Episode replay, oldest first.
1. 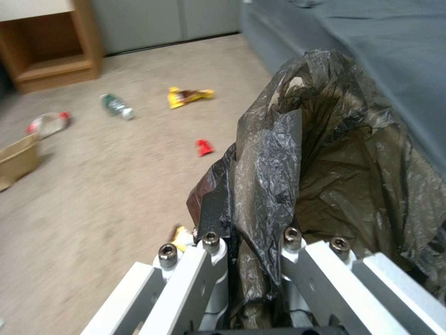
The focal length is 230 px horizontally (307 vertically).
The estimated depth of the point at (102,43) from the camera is 140.9 cm.
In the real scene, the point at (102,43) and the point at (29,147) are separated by 82.5 cm, point to point.
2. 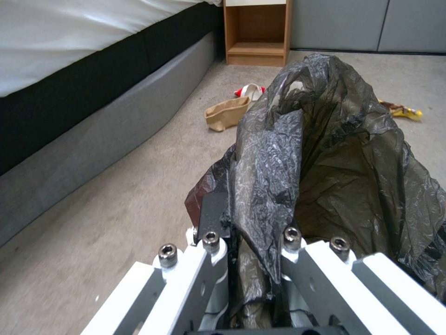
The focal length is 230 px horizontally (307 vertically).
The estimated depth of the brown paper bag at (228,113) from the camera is 94.4 cm.
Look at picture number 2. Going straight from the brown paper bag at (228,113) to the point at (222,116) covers 2.6 cm.
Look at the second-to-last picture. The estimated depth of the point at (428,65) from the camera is 39.8 cm.
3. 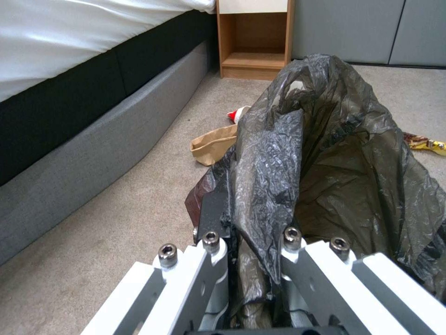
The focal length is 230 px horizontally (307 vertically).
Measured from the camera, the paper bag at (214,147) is 79.8 cm away.
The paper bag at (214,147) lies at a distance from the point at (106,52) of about 40.0 cm.
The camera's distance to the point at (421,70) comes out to 116.1 cm.
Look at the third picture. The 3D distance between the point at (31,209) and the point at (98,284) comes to 25.3 cm.
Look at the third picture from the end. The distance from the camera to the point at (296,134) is 12.6 cm.
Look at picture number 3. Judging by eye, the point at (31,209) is 58.7 cm from the camera.
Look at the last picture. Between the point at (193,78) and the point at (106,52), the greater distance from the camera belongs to the point at (193,78).
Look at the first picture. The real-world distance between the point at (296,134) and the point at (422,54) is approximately 46.4 cm.
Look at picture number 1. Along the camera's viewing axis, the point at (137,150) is 82.8 cm out.
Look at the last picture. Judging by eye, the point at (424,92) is 101.2 cm from the camera.
